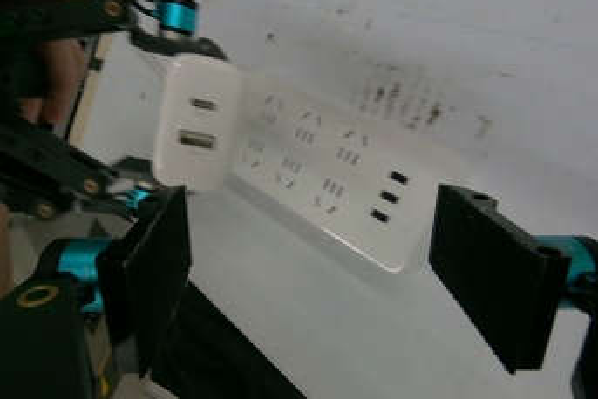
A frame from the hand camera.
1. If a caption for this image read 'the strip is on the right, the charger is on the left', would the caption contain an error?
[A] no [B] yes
[A]
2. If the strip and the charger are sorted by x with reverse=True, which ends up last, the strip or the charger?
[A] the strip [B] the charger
[B]
